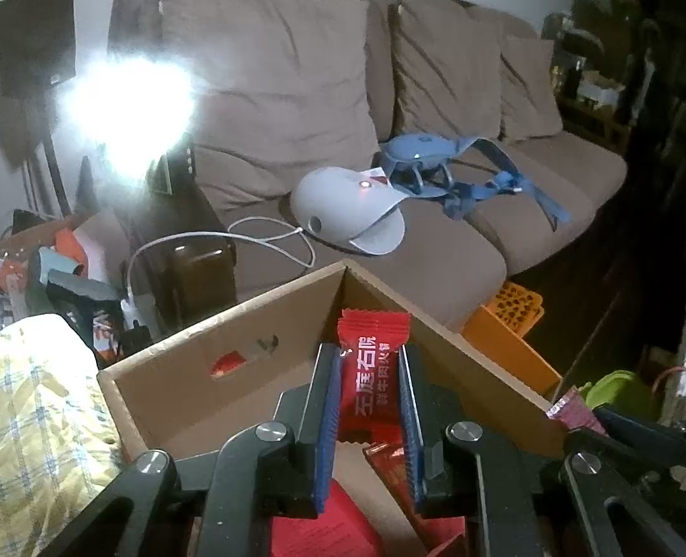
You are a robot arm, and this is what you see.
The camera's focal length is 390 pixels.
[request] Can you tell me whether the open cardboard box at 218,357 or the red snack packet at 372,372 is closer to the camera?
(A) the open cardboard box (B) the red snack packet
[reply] (B)
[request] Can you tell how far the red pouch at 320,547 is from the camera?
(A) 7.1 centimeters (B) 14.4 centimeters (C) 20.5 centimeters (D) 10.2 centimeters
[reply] (C)
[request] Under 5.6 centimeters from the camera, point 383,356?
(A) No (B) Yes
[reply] (A)
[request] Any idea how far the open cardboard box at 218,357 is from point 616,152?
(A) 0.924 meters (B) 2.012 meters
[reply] (B)
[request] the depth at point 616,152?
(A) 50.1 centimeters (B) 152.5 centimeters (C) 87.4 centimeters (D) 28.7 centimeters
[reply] (B)
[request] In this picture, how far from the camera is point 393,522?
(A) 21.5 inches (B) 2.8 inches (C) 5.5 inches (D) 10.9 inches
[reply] (D)
